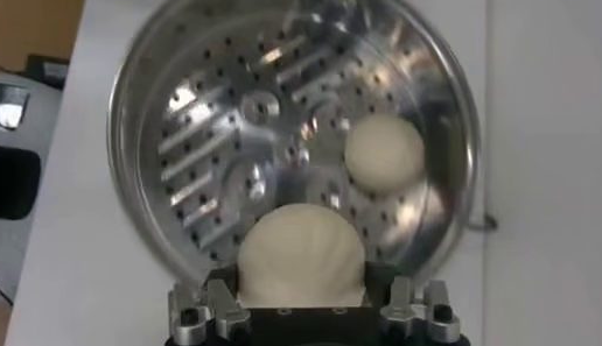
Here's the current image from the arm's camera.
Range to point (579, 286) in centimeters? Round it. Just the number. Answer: 54
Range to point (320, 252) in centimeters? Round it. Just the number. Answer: 23
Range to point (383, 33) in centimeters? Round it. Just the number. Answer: 37
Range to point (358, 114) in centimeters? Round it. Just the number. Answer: 37
